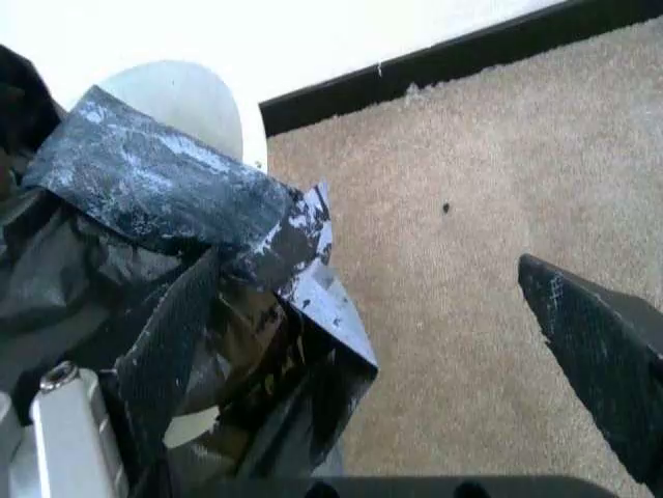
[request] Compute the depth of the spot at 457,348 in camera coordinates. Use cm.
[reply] around 36.7 centimeters
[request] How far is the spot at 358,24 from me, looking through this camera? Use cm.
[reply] around 47.4 centimeters
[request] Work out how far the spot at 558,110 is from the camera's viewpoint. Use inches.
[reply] around 17.6 inches
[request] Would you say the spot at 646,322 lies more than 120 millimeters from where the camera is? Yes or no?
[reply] no
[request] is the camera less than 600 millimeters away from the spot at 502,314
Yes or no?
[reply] yes
